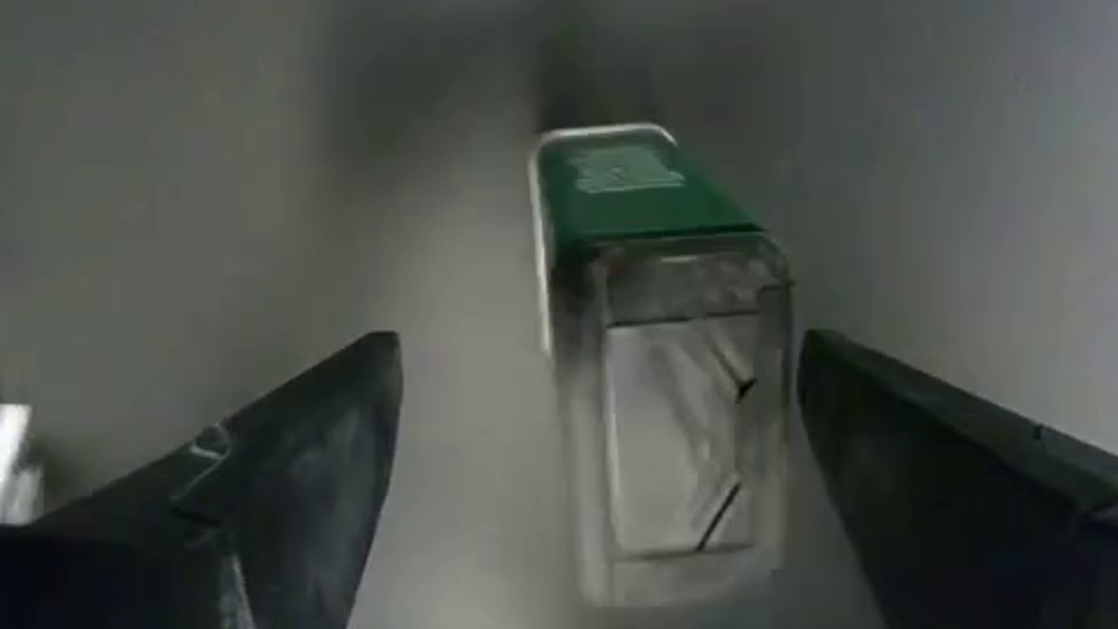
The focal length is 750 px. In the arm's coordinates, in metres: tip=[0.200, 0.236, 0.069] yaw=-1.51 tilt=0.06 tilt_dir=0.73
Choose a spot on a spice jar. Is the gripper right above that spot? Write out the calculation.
Spice jar: pixel (655, 352)
Where the gripper would land: (618, 369)
Gap right in the picture ≈ 0.005 m
Gap up in the picture ≈ 0.004 m
Picture right, in the arm's axes = (cos(yaw), sin(yaw)) = (cos(-1.51), sin(-1.51)) = (0.061, -0.998)
Picture up, in the arm's axes = (-sin(yaw), cos(yaw)) = (0.998, 0.061)
Move = gap right * picture right + gap up * picture up = 0.005 * (0.061, -0.998) + 0.004 * (0.998, 0.061) = (0.004, -0.005) m
Goal = tip + move = (0.200, 0.236) + (0.004, -0.005) = (0.204, 0.231) m
Distance to move = sqrt(0.004^2 + (-0.005)^2) = 0.006 m
Lined up (within 0.02 m)? 0.006 < 0.02, so yes
